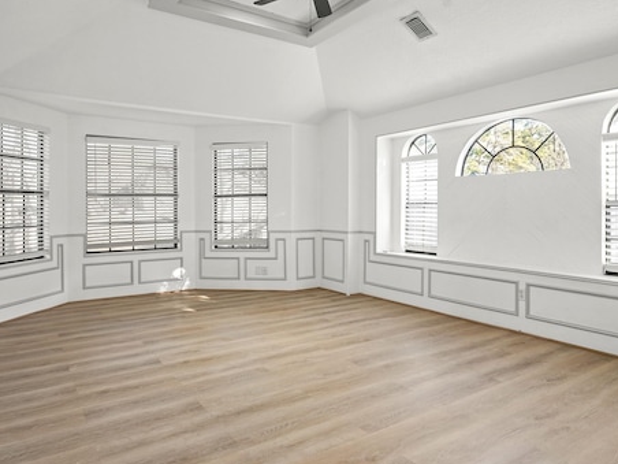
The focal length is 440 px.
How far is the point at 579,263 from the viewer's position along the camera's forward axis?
4565mm

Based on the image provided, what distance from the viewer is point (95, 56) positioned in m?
4.64

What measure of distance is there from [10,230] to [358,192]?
15.3ft

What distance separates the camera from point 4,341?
13.5 ft

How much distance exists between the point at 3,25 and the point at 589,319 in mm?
5644

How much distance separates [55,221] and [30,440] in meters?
3.91

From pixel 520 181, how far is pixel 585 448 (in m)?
3.14

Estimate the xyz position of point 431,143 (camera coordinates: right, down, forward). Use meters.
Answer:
(1.66, -1.23, 6.07)

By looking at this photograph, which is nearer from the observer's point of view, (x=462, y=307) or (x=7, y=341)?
(x=7, y=341)

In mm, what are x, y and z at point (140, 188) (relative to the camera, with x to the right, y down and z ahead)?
(-2559, -664, 6452)

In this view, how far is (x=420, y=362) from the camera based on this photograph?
151 inches

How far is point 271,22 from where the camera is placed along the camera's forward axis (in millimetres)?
4630

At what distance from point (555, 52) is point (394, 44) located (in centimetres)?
154

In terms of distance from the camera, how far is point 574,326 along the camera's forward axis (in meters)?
4.38

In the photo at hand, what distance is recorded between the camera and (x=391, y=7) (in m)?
4.24

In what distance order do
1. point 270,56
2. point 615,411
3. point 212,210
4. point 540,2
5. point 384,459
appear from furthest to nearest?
1. point 212,210
2. point 270,56
3. point 540,2
4. point 615,411
5. point 384,459

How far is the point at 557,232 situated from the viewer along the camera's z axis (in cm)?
471

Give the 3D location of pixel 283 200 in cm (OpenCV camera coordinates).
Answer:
(-42, -51, 696)

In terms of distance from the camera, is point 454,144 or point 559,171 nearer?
point 559,171

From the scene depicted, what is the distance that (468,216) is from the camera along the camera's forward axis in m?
5.54

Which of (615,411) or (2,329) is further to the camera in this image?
(2,329)

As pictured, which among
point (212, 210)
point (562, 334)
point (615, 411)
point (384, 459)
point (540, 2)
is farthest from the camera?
point (212, 210)

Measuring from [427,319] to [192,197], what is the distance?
396 cm
